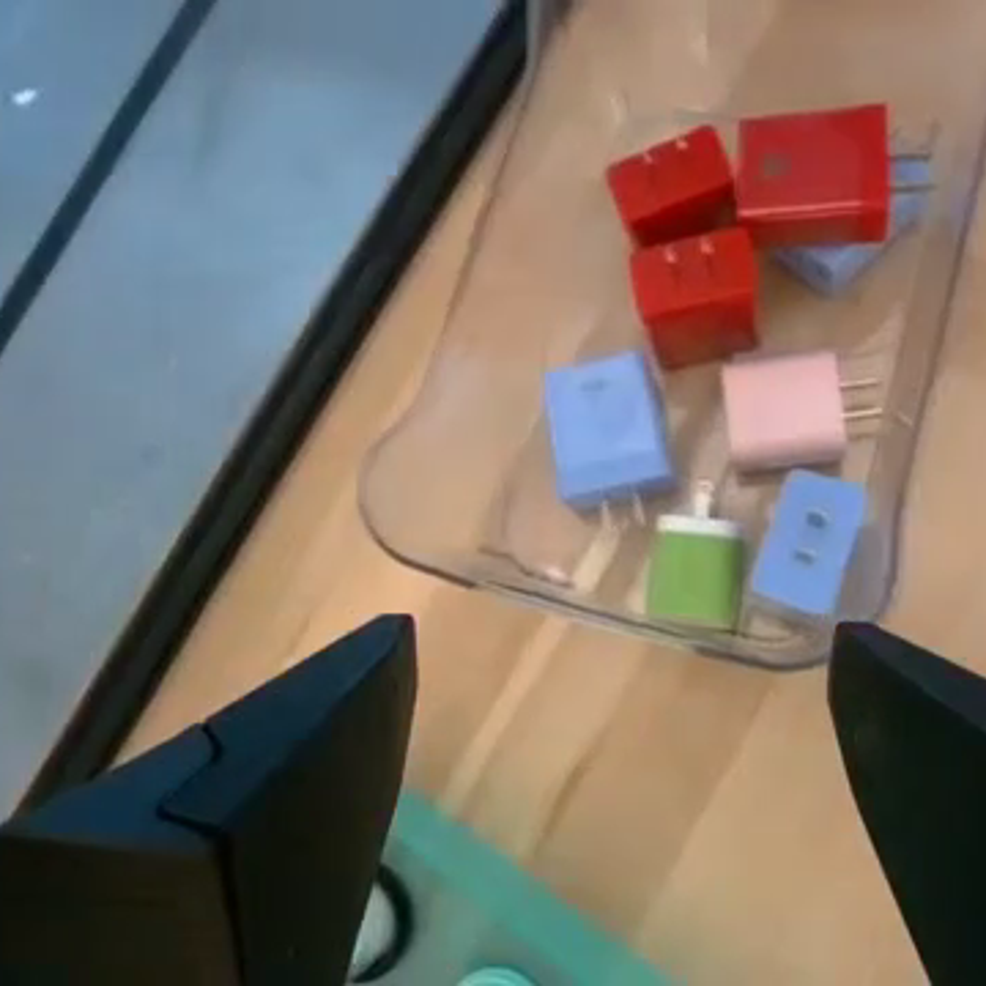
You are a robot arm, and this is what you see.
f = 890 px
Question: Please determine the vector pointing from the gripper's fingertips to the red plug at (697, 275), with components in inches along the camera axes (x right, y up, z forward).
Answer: (1.9, 4.1, 8.7)

